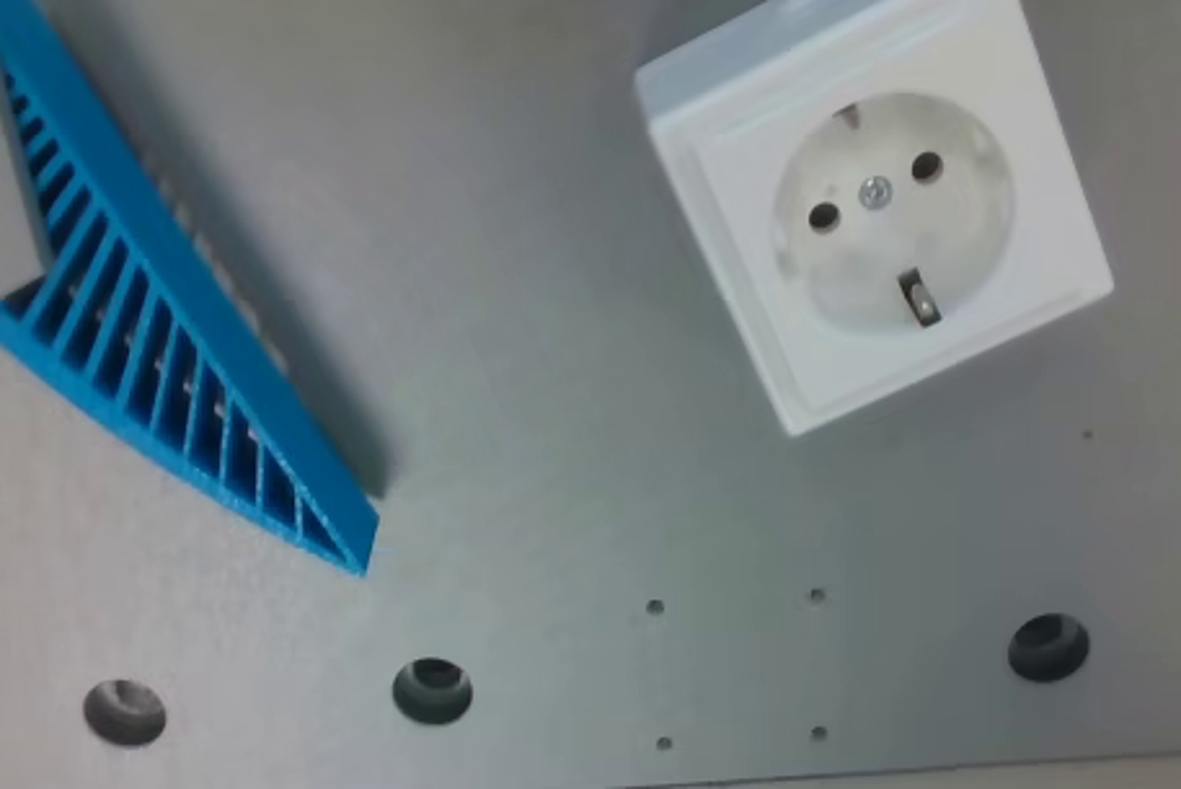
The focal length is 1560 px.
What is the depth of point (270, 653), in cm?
35.2
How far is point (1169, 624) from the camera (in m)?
0.356
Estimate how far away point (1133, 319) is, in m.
0.322
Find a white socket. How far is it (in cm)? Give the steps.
Position in the image: (864, 148)
Edges: (703, 253), (1047, 97)
Size in pixels = √((1047 − 703)² + (253 − 97)²) = 378 px
Real size ≈ 6.0 cm
Depth = focal length × real size / size in pixels = 1560 × 6.0 / 378 = 24.8 cm
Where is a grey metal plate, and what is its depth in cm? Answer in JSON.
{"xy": [409, 156], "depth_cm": 30.2}
